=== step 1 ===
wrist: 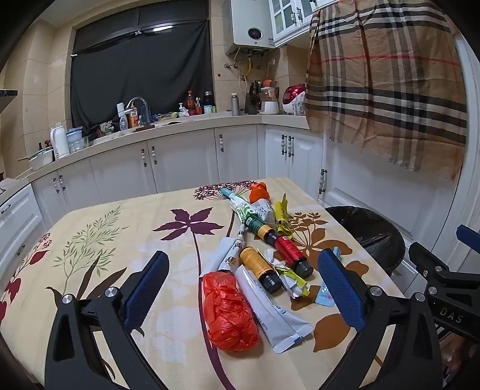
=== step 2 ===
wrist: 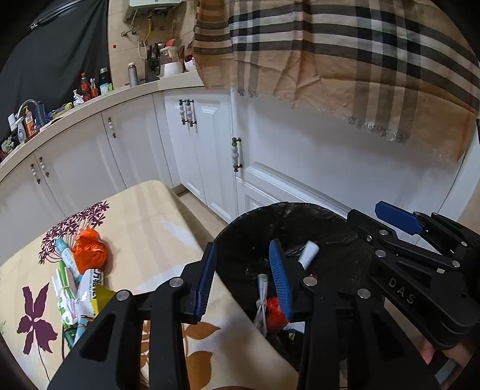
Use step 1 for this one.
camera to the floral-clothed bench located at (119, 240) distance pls 30 cm.
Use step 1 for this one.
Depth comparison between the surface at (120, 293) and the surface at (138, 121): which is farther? The surface at (138, 121).
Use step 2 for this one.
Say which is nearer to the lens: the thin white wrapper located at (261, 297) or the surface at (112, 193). The thin white wrapper located at (261, 297).
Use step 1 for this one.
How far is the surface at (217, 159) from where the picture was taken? 120 cm.
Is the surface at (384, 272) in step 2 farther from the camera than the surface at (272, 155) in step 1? No.
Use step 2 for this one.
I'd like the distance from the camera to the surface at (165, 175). 109 cm.
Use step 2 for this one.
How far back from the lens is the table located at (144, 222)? 20 cm.
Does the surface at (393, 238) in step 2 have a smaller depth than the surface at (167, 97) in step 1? Yes.
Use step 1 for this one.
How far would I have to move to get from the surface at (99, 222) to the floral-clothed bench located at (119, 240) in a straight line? 13 cm.
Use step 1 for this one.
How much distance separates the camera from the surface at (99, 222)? 36 cm.
